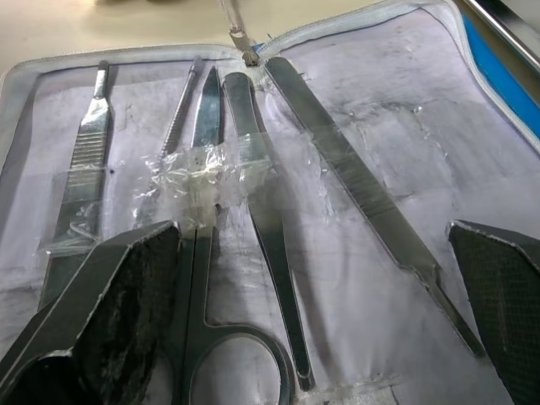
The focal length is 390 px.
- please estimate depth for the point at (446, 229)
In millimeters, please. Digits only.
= 99
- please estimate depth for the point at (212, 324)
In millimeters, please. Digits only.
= 88
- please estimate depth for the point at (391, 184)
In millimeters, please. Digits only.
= 108
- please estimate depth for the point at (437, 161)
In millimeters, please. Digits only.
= 113
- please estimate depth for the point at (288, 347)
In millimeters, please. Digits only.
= 84
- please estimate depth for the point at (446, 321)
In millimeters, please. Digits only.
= 85
